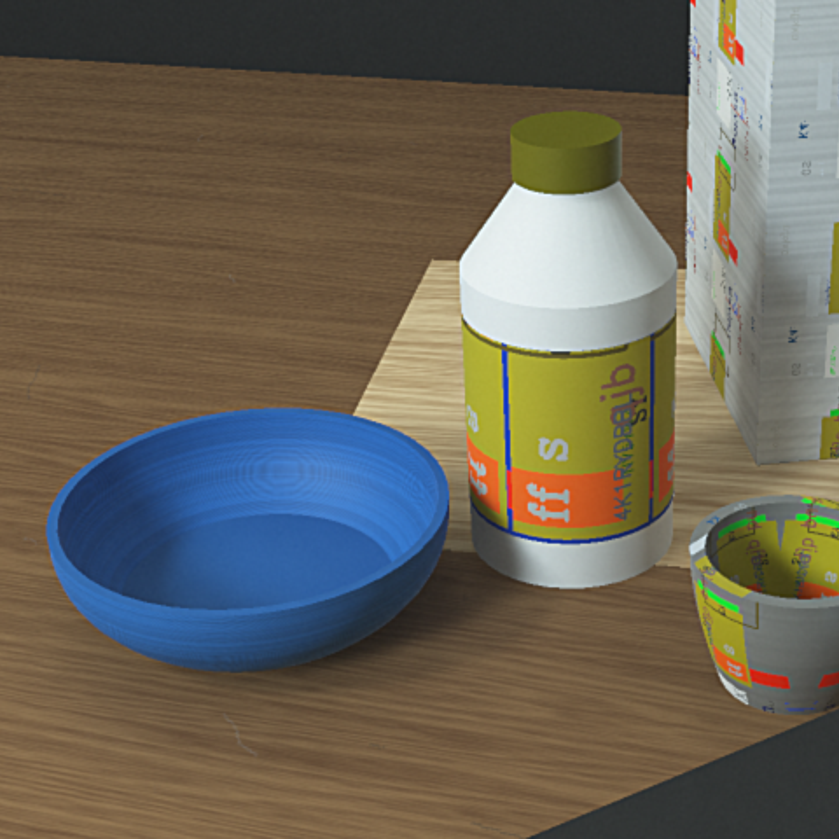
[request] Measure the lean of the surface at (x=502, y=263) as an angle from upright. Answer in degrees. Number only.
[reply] 35
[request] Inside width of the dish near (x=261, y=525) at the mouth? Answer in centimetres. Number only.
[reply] 10.7
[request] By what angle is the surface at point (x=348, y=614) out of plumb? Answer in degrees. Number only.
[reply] 9
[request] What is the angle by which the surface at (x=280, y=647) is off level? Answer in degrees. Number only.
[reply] 69
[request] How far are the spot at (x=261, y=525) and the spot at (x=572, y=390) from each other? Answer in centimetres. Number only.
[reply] 11.7
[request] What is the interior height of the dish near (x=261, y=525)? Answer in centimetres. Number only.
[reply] 2.8
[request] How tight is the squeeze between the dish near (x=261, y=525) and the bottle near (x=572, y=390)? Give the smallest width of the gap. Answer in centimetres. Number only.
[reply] 1.0
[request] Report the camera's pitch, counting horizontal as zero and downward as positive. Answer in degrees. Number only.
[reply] 28
